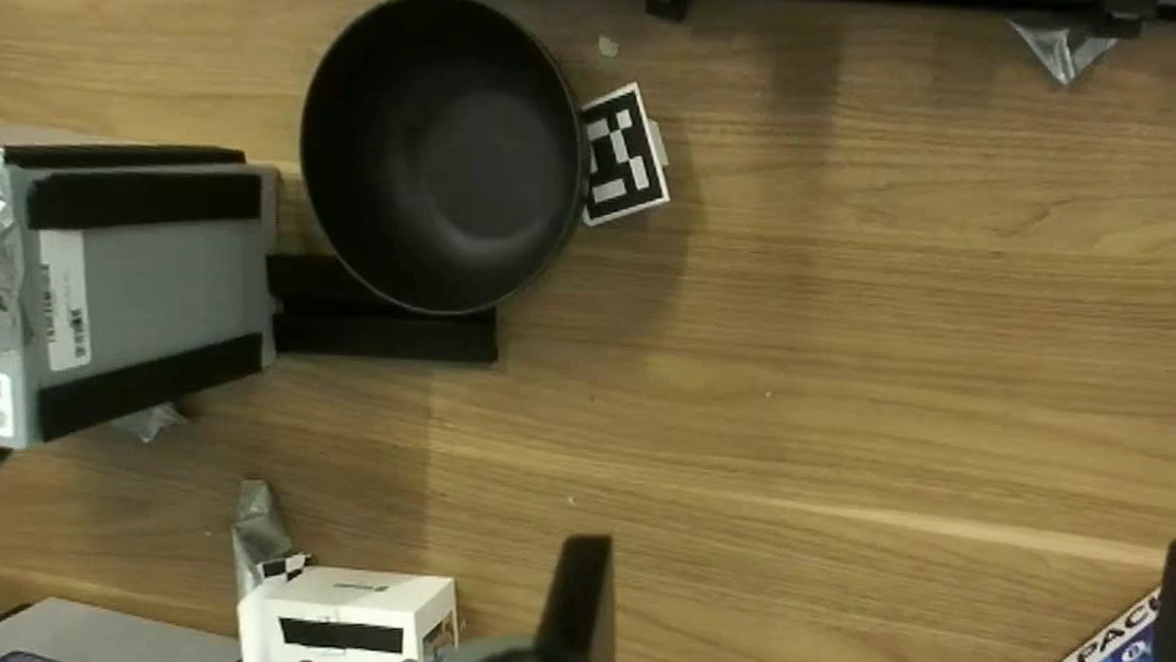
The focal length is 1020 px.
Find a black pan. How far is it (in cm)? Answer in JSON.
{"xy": [442, 119], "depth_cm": 62.9}
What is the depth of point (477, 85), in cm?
61.8
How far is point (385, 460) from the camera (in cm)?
71.5
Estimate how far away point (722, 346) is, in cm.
63.3
